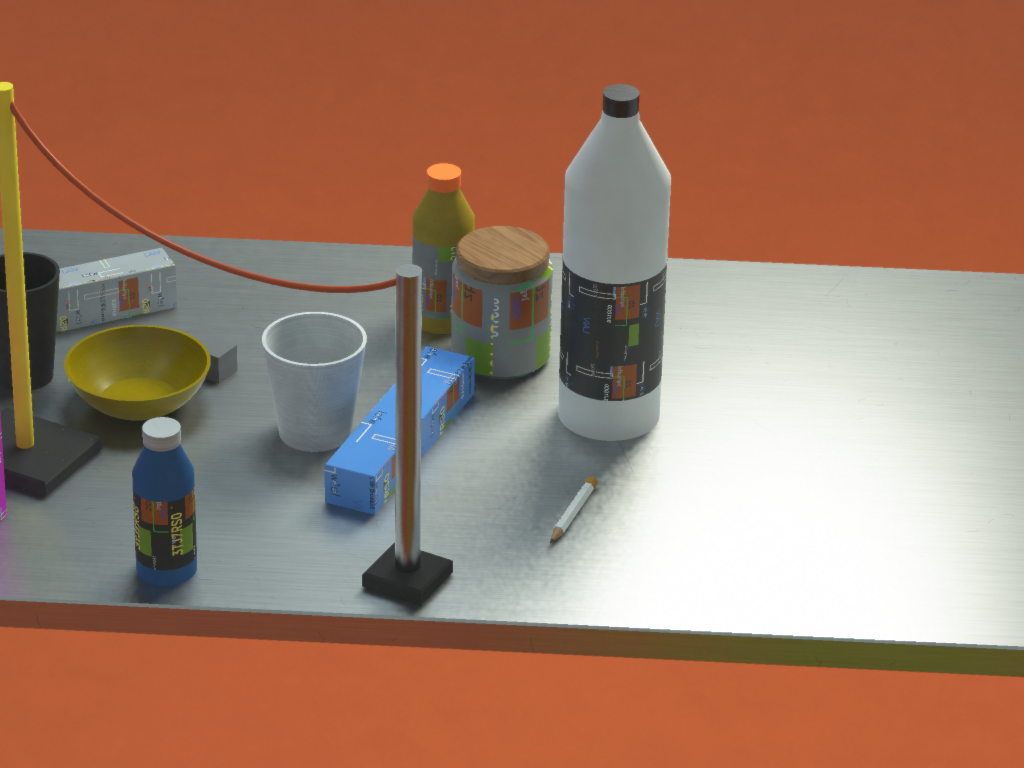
How far is the bottle @ (614, 277) located from the cup @ (314, 377)?
(A) 1.5 feet
(B) 0.9 feet
Answer:
B
How far off is the jar @ (502, 301) from whoever took this picture?
(A) 81.4 feet
(B) 41.0 feet
(C) 20.6 feet
(D) 10.4 feet
Answer:
D
What's the 3D distance the spot at (592, 264) to the spot at (650, 632)?
(A) 0.4 feet
(B) 1.1 feet
(C) 0.3 feet
(D) 0.7 feet
Answer:
B
